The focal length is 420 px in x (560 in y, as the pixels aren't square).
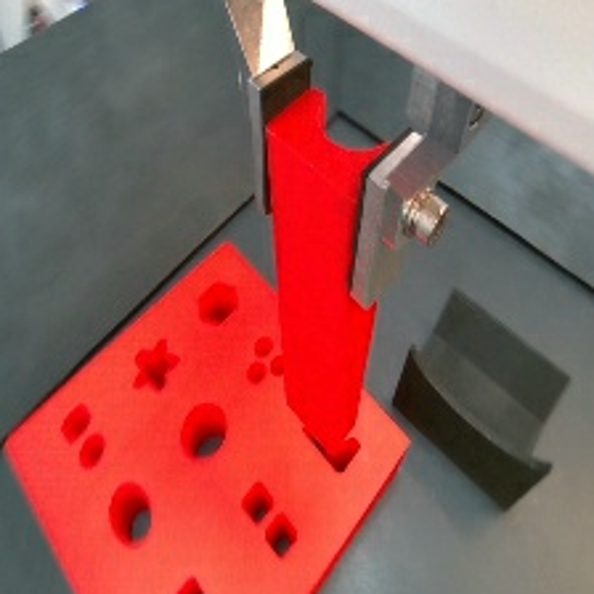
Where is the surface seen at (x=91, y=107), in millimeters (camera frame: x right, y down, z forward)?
(-199, -138, 405)

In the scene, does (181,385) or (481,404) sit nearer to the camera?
(181,385)

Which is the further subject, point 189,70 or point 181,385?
point 189,70

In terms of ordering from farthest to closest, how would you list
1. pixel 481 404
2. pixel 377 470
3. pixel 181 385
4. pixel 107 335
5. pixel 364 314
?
pixel 107 335, pixel 481 404, pixel 181 385, pixel 377 470, pixel 364 314

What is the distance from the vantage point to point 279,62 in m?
0.134

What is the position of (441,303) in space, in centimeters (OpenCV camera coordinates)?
(15.6, 0.6, 44.6)

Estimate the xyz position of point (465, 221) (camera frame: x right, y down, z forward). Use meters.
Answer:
(0.203, -0.068, 0.501)

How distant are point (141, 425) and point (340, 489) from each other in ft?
0.528

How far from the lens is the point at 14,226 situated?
0.369 m

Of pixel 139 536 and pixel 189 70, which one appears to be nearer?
pixel 139 536

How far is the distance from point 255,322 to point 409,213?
279mm

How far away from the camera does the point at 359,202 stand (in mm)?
122

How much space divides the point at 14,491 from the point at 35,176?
0.211m

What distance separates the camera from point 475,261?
1.555ft

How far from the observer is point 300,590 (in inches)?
10.85

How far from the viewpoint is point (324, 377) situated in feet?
0.634

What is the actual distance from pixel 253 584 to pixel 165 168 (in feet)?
1.056

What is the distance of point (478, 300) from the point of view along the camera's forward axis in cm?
44.8

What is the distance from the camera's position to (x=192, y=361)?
1.166ft

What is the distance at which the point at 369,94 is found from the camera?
54.2 centimetres

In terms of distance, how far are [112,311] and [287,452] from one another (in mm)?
218

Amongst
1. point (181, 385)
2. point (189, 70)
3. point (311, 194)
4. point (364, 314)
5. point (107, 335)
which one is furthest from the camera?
point (189, 70)

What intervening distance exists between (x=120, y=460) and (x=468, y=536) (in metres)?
0.285
